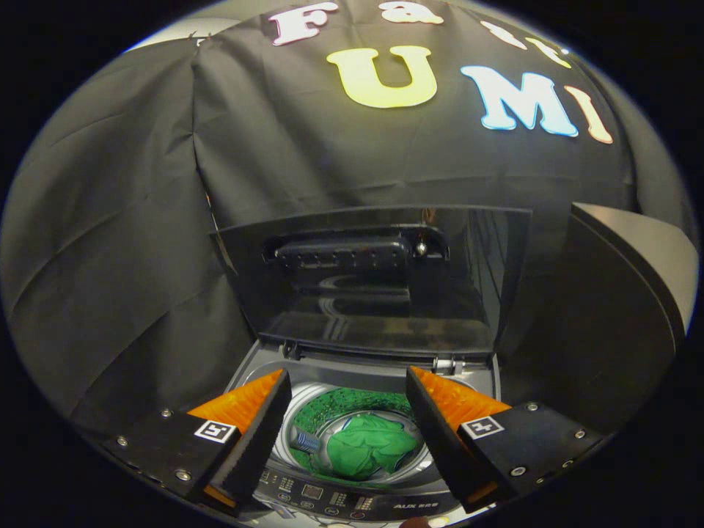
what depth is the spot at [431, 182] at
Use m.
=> 0.628 m
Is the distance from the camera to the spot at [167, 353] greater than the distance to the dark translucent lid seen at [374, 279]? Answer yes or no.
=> Yes
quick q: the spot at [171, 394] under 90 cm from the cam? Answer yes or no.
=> Yes
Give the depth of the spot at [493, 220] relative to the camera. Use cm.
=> 17.8 cm
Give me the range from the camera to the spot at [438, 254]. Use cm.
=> 21.7 cm
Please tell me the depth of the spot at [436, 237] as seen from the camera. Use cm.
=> 20.9 cm
